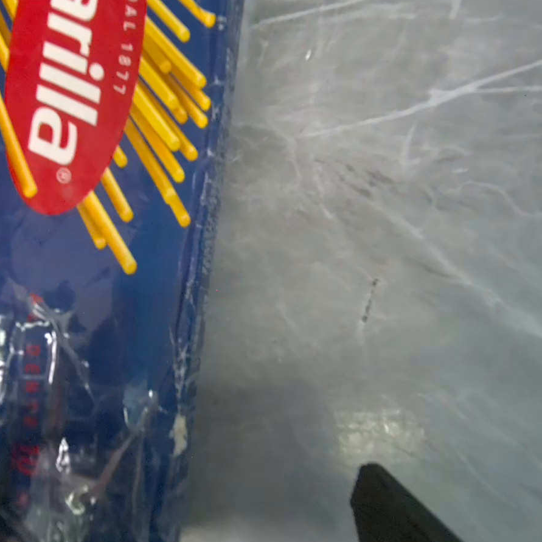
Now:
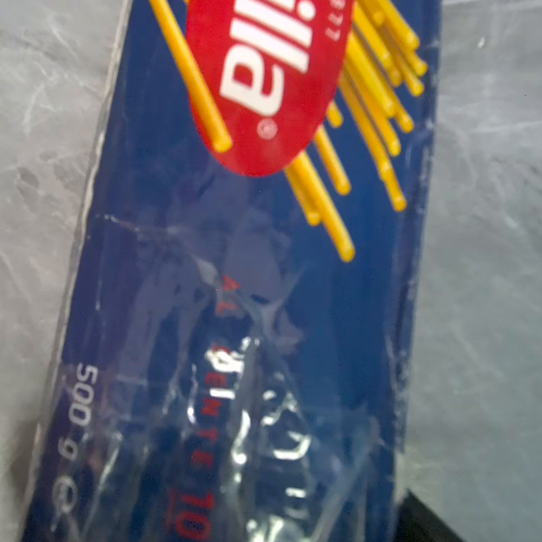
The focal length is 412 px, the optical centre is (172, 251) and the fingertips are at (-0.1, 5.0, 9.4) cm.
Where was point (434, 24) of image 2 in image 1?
[218, 63]
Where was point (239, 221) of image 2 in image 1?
[43, 250]
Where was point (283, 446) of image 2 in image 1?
[78, 414]
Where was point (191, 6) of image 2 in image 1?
[8, 74]
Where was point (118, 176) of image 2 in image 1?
out of view
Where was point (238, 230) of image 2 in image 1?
[42, 256]
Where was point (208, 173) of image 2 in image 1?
[20, 213]
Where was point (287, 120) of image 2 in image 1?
[79, 166]
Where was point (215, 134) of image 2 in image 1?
[24, 182]
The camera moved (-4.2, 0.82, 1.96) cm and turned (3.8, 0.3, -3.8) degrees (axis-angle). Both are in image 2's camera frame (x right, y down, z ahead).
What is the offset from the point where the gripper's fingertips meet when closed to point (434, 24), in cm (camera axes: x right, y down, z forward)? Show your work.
Match in image 1: (218, 63)
Lens distortion: small
With the camera's turn undone = (218, 63) rotated by (-3.8, -0.3, 3.8) degrees = (226, 98)
Disparity in x = 226 - 434 = -208 px
Pixels from centre = 226 - 172 = 54 px
Depth = (focal length * move right - pixels from centre * move ahead) / disparity = (412 * (-4.2) - 54 * 1.96) / (-208) = (-1730.4 - 105.84) / (-208) = -1836.24 / (-208) = 8.8 cm
Right of the camera ~ 5.7 cm
Down from the camera ~ -4.6 cm
Offset = (right, down, depth) - fingertips = (5.7, -4.6, 8.8) - (-0.1, 5.0, 9.4) = (5.8, -9.6, -0.6) cm
Between the fingers? no
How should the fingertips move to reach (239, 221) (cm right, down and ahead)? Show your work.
Match in image 1: (43, 250)
Lens distortion: small
With the camera's turn undone = (43, 250) rotated by (-3.8, -0.3, 3.8) degrees = (40, 269)
Disparity in x = 40 - 239 = -199 px
Pixels from centre = 40 - 172 = -132 px
Depth = (focal length * move right - pixels from centre * move ahead) / disparity = (412 * (-4.2) - (-132) * 1.96) / (-199) = (-1730.4 - (-258.72)) / (-199) = -1471.68 / (-199) = 7.4 cm
Right of the camera = (x - centre x) * depth / focal length = (239 - 172) * 7.4 / 412 = 1.2 cm
Down from the camera = (y - centre y) * depth / focal length = (221 - 251) * 7.4 / 412 = -0.5 cm
Offset = (right, down, depth) - fingertips = (1.2, -0.5, 7.4) - (-0.1, 5.0, 9.4) = (1.3, -5.5, -2.0) cm
Between the fingers? no
